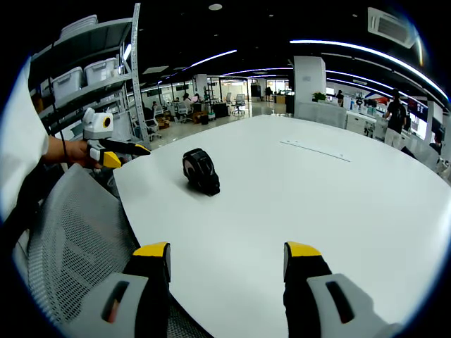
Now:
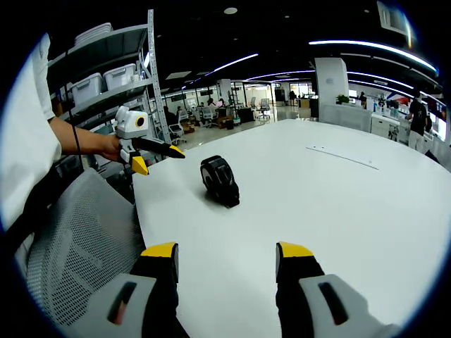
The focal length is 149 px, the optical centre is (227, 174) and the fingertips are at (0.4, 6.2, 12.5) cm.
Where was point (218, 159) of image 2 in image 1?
[200, 151]
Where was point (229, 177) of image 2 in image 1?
[210, 168]
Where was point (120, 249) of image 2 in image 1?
[112, 244]
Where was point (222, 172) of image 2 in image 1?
[204, 163]
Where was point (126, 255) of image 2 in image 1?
[119, 249]
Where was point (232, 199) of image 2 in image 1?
[213, 188]
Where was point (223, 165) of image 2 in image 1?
[204, 157]
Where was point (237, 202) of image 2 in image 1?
[218, 190]
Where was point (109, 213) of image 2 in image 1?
[97, 208]
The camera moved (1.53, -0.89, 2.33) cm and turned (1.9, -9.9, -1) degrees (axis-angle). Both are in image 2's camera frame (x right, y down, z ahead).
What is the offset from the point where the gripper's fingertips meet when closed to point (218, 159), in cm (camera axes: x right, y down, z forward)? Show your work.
Same point in image 1: (200, 151)
Lens distortion: small
Corrected for the turn = (200, 151) rotated by (-1.9, 9.9, 1) degrees = (226, 156)
Shift in x = 226 - 218 = 8 px, too small to triangulate
Estimated depth ≈ 29.8 cm
Right of the camera = (x - centre x) · depth / focal length = (218 - 227) · 29.8 / 149 = -1.8 cm
Down from the camera = (y - centre y) · depth / focal length = (159 - 174) · 29.8 / 149 = -3.0 cm
Offset = (right, down, depth) - fingertips = (-1.8, -3.0, 29.8) - (0.4, 6.2, 12.5) = (-2.2, -9.2, 17.3) cm
Between the fingers? no
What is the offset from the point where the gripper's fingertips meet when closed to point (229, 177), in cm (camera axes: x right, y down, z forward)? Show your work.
Same point in image 1: (210, 168)
Lens distortion: small
Corrected for the turn = (210, 168) rotated by (-1.9, 9.9, 1) degrees = (236, 173)
Shift in x = 236 - 229 = 7 px, too small to triangulate
Estimated depth ≈ 28.4 cm
Right of the camera ≈ 0.3 cm
Down from the camera ≈ 0.7 cm
Offset = (right, down, depth) - fingertips = (0.3, 0.7, 28.4) - (0.4, 6.2, 12.5) = (-0.1, -5.5, 15.9) cm
Between the fingers? no
